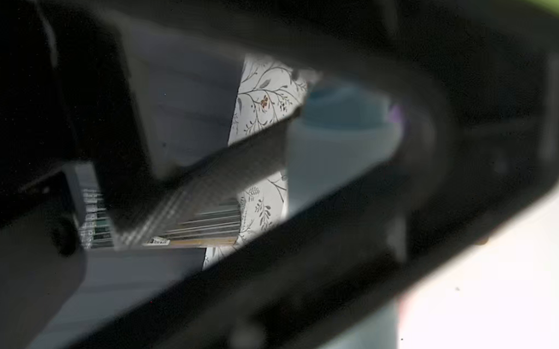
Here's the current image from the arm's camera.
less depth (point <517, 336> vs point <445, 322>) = point <517, 336>
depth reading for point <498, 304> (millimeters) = 204
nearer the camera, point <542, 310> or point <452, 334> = point <542, 310>
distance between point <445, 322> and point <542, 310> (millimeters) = 65
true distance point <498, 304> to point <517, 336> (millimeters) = 19
